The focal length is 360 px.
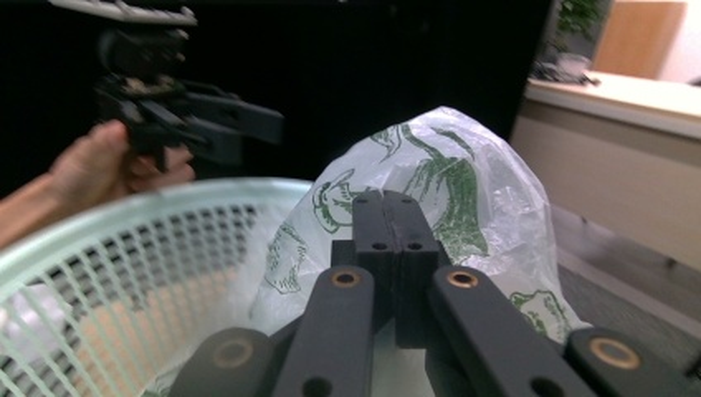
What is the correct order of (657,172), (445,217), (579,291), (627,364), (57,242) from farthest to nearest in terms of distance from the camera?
(579,291)
(657,172)
(57,242)
(445,217)
(627,364)

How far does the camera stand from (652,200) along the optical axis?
50.86 inches

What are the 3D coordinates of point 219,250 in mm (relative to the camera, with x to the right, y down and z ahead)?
(-117, 47, 321)

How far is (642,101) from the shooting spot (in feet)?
4.189

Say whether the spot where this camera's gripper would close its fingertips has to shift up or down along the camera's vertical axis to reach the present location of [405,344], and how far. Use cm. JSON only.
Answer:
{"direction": "down", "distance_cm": 2.8}

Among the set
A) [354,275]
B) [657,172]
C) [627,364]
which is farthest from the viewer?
[657,172]

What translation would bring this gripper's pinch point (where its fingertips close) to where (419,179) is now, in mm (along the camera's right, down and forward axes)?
(19, -14, 32)

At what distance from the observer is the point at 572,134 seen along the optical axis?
1468 mm

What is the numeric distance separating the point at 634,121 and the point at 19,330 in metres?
1.639

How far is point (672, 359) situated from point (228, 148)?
1608 millimetres

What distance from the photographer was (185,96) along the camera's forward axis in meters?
0.290

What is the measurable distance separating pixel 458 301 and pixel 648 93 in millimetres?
1829

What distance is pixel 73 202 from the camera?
0.284 m

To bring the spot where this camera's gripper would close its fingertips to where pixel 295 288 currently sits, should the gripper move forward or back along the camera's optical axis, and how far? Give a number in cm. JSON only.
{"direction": "forward", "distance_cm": 3.3}

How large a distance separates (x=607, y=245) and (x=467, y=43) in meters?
1.211

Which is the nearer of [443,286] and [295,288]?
[443,286]

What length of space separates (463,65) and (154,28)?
1.356 m

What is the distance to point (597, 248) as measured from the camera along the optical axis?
5.627 ft

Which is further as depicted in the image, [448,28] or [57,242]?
[448,28]

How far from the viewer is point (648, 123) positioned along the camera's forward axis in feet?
4.025

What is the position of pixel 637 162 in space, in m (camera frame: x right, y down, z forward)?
(1.048, -0.127, 1.300)

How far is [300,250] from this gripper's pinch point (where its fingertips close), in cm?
5.7

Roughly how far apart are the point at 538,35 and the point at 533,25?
3.7cm

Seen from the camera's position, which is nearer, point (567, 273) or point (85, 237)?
point (85, 237)

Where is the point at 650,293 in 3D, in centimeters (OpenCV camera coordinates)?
(123.1, 39.3, 146.0)

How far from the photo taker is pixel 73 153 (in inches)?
10.32

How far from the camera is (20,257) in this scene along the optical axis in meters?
0.224
